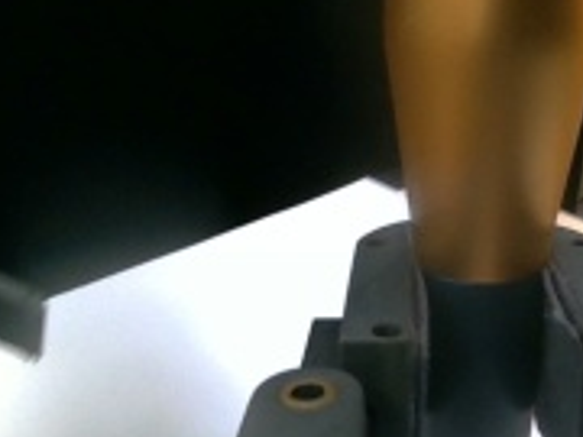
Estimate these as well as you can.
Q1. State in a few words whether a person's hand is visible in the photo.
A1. No, no hand is visible.

Q2. At what distance from the camera does the spot at pixel (328, 218) appear?
A2. Along the camera's viewing axis, the spot at pixel (328, 218) is 56.6 cm out.

Q3. distance camera the spot at (490, 95)
A3. The depth of the spot at (490, 95) is 7.2 cm.

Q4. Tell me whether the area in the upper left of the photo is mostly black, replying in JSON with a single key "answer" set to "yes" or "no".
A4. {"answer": "yes"}

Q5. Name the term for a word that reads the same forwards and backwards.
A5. A word that reads the same in both directions is called a palindrome.

Q6. Find out if the spot at pixel (425, 66) is farther than 4 cm from the camera
Write 1 for yes and 0 for no.
A6. 1

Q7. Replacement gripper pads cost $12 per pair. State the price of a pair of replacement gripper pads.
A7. A pair of replacement gripper pads costs $12.

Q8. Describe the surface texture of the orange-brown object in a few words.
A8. Smooth, with a soft sheen

